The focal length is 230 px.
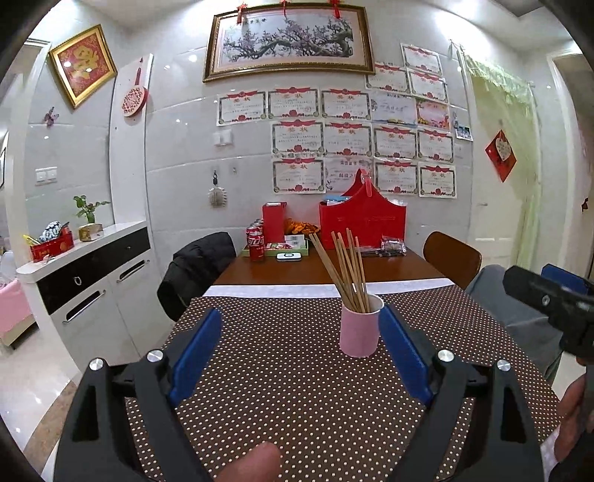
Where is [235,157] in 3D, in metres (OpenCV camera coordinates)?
(-0.337, -0.484, 1.114)

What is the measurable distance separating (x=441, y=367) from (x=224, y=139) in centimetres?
128.1

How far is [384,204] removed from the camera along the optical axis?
97.2 centimetres

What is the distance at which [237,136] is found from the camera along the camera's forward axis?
3.545 ft

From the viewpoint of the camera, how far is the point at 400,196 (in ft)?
3.80

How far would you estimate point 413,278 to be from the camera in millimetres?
715

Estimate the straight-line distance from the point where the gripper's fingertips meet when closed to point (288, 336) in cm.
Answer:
38.0

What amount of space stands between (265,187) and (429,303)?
94.4cm

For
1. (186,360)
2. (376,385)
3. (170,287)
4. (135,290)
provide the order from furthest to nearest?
(135,290) > (170,287) > (376,385) > (186,360)

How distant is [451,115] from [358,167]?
73.6 centimetres

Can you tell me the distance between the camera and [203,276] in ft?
2.60

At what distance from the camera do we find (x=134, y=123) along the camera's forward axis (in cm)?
99.8

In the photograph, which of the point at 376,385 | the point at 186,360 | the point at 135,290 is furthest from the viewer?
the point at 135,290

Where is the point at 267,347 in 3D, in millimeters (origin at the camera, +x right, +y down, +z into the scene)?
(-64, 205, 442)

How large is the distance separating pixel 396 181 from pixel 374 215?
323 mm

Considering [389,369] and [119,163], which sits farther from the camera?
[119,163]

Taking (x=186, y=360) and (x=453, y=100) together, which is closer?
(x=186, y=360)

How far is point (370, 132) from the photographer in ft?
3.48

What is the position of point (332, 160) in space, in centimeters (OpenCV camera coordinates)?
(17.6, -45.5, 111.5)

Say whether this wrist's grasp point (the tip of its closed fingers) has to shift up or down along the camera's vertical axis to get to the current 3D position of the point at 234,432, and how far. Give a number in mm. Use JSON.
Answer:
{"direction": "down", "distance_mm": 237}

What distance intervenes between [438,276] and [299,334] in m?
0.56

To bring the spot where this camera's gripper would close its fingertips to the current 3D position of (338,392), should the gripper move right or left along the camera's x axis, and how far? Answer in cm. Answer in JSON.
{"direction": "right", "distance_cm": 6.6}

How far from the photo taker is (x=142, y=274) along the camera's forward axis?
114.0 cm

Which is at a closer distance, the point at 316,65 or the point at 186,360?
the point at 186,360

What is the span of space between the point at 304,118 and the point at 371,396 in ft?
3.88

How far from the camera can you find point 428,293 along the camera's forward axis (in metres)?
0.61

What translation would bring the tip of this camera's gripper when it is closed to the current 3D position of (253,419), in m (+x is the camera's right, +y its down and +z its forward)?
(-0.068, 0.227, 0.141)
